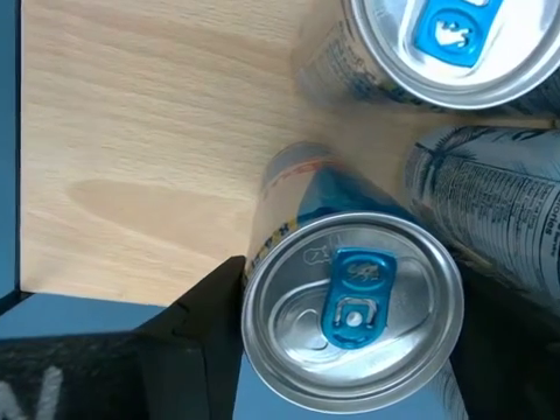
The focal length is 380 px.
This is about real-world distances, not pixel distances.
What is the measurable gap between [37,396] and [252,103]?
18.9 cm

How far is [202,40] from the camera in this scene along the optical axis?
20.2 cm

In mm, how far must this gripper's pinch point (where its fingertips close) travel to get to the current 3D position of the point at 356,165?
120

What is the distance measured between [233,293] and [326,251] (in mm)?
22

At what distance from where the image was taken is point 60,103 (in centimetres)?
20.5

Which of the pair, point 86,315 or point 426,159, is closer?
point 426,159

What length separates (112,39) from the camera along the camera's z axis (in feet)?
0.655

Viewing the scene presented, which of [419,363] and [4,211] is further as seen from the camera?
[4,211]

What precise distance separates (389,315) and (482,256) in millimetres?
68

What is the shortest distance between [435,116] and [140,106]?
0.540ft

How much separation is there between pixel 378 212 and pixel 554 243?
0.177 ft

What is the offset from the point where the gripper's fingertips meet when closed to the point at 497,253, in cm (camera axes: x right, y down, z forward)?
(5.3, -0.4, 1.2)

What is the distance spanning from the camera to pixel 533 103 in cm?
13.5

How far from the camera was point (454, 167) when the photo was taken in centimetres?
15.4

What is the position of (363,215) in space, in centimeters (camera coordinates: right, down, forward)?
(1.8, 0.1, 8.0)

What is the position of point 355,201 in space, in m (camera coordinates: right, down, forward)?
(0.018, -0.002, 0.087)

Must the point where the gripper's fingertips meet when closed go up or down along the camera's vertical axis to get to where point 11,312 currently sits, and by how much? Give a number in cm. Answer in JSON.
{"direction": "down", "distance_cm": 4.1}

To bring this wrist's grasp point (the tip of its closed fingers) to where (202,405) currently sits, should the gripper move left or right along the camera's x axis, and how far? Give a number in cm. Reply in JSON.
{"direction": "left", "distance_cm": 3.4}

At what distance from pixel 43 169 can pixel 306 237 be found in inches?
7.45

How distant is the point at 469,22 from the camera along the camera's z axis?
72mm

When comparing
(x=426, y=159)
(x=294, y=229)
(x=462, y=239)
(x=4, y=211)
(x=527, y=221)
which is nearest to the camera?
(x=294, y=229)

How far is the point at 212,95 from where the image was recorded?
208 mm

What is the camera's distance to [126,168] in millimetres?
216

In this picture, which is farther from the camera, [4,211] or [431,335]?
[4,211]

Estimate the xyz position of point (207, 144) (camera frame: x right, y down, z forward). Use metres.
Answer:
(-0.040, -0.037, 0.214)

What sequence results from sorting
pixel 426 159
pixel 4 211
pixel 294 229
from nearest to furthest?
pixel 294 229 → pixel 426 159 → pixel 4 211

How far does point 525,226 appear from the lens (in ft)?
0.343
